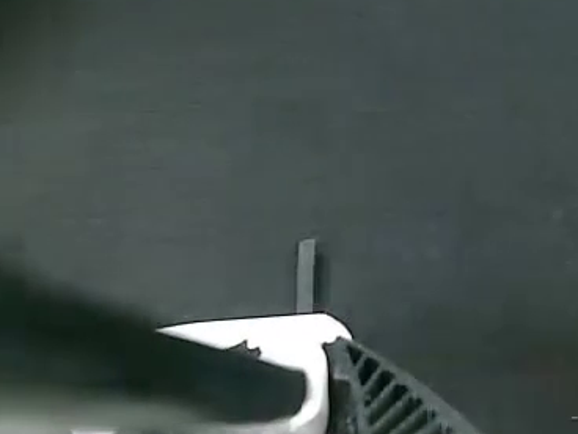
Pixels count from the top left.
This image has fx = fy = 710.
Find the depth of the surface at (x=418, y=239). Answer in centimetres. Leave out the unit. 24.2
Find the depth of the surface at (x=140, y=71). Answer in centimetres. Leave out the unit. 28.9
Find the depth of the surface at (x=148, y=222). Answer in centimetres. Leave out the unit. 25.8
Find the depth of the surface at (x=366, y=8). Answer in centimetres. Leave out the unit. 29.0
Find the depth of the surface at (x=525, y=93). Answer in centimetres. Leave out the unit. 26.4
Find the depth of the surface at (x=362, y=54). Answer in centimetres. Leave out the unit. 28.0
